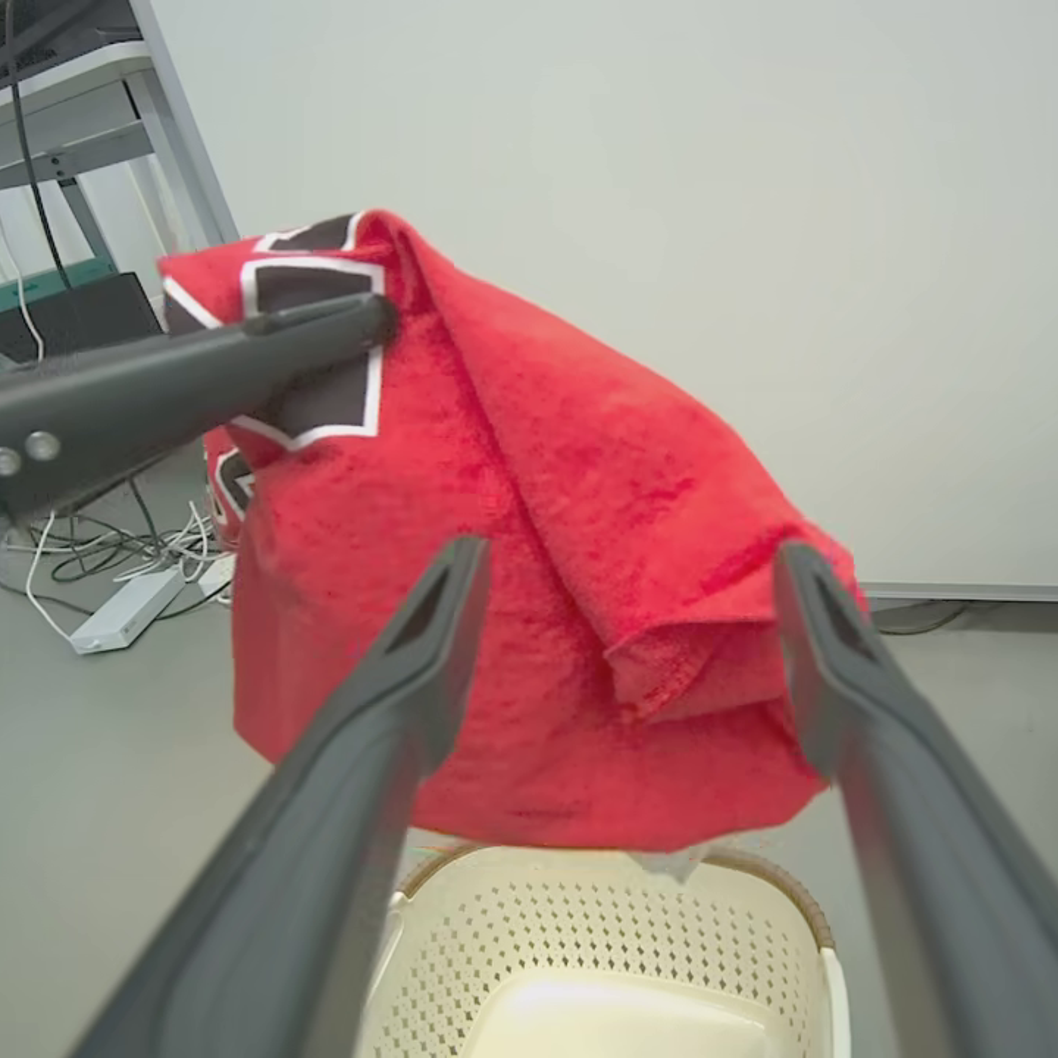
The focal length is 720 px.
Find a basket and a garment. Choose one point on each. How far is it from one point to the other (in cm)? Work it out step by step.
Basket: pixel (560, 952), depth ≈ 54.8 cm
Garment: pixel (501, 435), depth ≈ 13.6 cm
Gap across the image ≈ 35.1 cm
Depth gap = 54.8 - 13.6 = 41.2 cm
Total distance = sqrt(gap across the image^2 + depth gap^2) = sqrt(35.1^2 + 41.2^2) = 54.1 cm
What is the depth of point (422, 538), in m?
0.136
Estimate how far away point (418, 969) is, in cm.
48.9
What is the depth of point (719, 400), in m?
0.738
